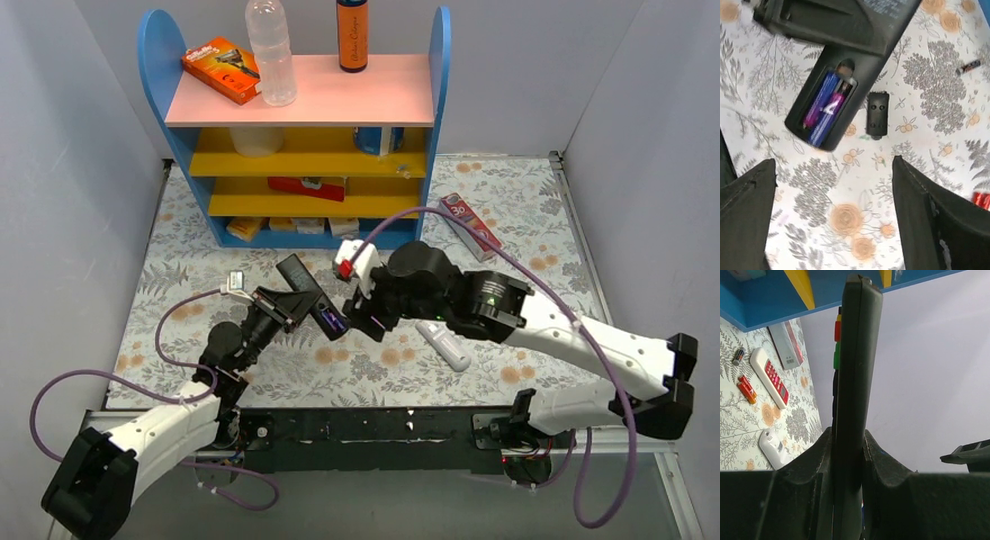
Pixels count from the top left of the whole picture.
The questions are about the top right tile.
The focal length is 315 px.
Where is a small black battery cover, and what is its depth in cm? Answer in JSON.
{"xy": [877, 113], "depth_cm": 41.6}
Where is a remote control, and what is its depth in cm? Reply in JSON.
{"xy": [877, 18], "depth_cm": 22.7}
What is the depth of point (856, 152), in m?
0.411
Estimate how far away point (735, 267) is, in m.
0.088
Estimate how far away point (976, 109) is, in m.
0.431
